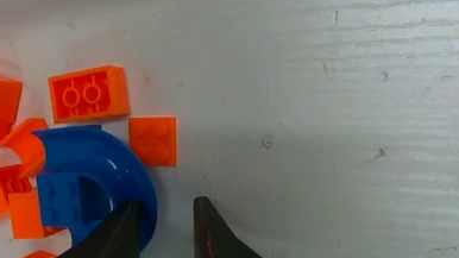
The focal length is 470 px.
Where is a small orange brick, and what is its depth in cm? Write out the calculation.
Pixel: (152, 137)
Edges: (152, 118), (152, 165)
Apparent size = 165 - 118 = 47 px
Real size ~ 1.6 cm
Depth = focal length * real size / apparent size = 470 * 1.6 / 47 = 16.0 cm
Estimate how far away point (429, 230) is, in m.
0.130
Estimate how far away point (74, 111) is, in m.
0.156
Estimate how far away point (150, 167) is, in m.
0.158
